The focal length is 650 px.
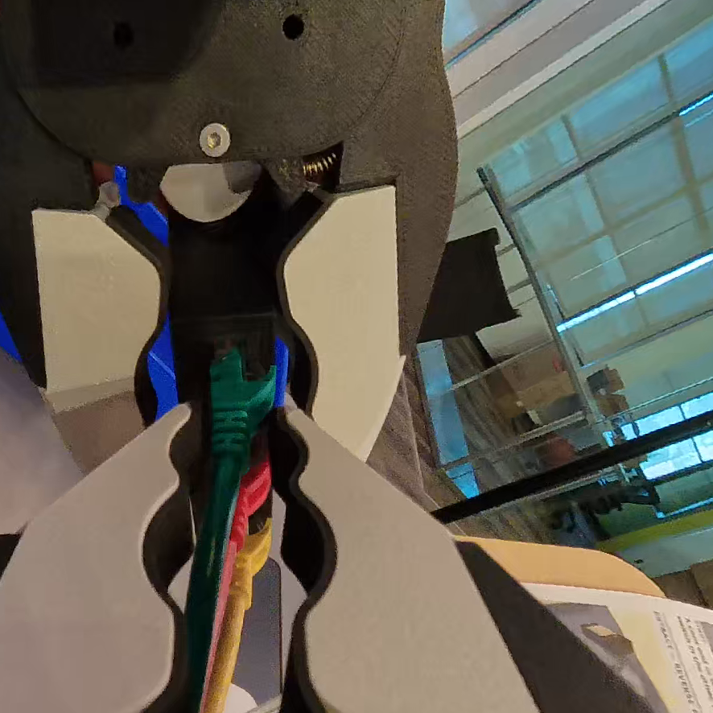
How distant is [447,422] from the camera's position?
450.0cm

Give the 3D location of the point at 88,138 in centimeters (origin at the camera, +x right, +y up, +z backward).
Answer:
(-5.2, 4.0, -12.5)

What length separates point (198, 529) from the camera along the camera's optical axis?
12.6cm

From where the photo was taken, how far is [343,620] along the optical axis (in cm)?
7.7

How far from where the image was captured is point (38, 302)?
0.135m

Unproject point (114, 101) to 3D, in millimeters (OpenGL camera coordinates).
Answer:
(-46, 46, -125)

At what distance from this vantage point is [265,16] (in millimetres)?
128

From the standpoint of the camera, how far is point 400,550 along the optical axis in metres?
0.092

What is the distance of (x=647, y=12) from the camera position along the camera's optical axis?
16.323 ft

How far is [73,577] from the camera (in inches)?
3.04

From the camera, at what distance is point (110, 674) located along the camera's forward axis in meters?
0.064
